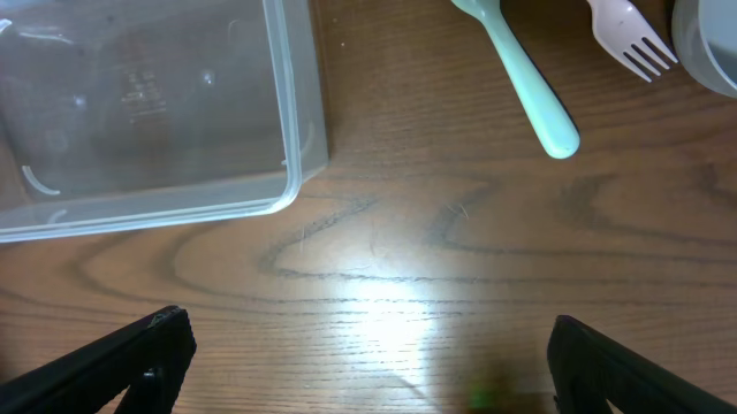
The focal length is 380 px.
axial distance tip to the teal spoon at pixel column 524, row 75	0.18 m.
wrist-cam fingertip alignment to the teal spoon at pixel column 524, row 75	Right by 0.10 m, then up by 0.05 m.
